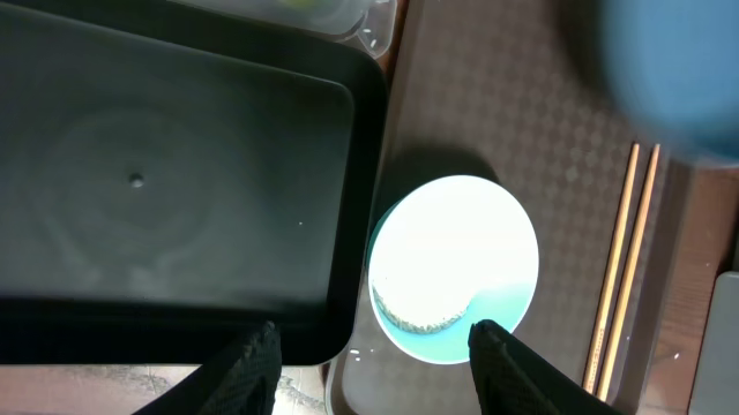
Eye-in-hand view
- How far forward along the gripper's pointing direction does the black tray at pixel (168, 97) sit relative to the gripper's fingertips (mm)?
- 156 mm
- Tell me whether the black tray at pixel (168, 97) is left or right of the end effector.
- left
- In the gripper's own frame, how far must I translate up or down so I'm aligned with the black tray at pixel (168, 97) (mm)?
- 34 mm up
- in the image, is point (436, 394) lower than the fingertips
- yes
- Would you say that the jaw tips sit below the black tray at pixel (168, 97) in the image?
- yes
